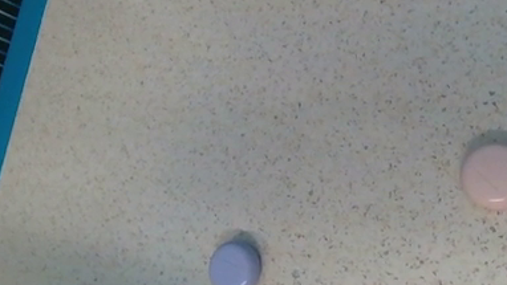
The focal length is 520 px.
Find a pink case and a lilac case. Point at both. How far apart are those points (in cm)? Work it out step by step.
Pink case: at (497, 175), depth: about 37.2 cm
Lilac case: at (234, 268), depth: about 45.6 cm
Difference in the image plane: about 21.7 cm
Depth difference = 45.6 - 37.2 = 8.4 cm
Straight-line distance = sqrt(difference in the image plane^2 + depth difference^2) = sqrt(21.7^2 + 8.4^2) = 23.3 cm
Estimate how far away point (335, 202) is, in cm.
44.7
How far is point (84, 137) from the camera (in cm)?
61.9
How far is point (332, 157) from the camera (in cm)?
45.9
